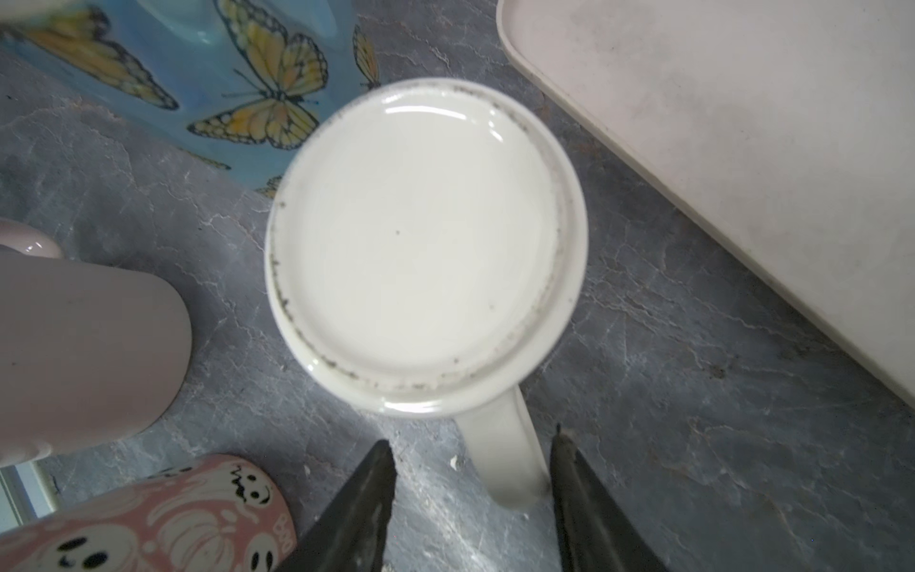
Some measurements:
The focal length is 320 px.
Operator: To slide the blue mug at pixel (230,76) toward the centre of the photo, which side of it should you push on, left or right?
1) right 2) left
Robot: 2
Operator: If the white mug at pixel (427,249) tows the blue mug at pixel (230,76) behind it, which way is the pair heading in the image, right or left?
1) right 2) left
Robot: 1
